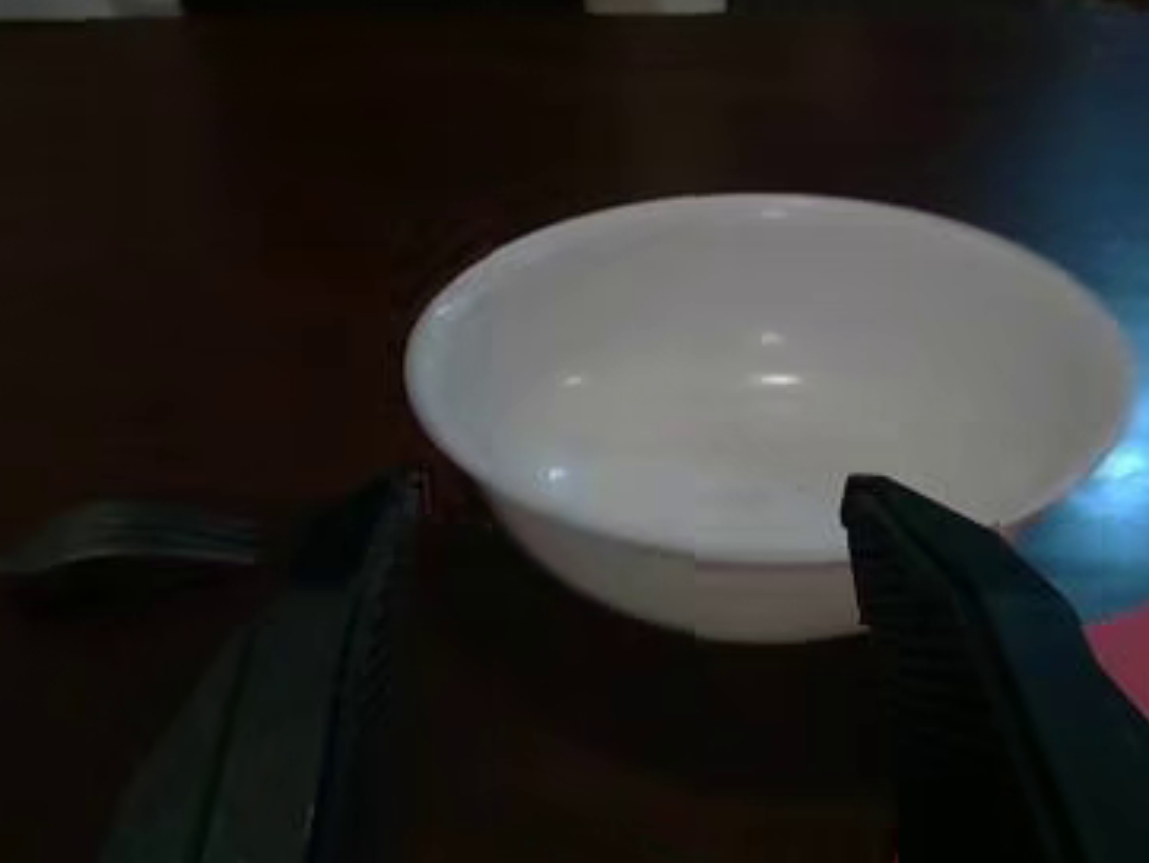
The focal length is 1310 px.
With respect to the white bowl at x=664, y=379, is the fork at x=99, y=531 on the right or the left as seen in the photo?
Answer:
left
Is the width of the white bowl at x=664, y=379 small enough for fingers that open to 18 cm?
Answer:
yes
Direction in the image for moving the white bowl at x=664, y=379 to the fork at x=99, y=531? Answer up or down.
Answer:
down
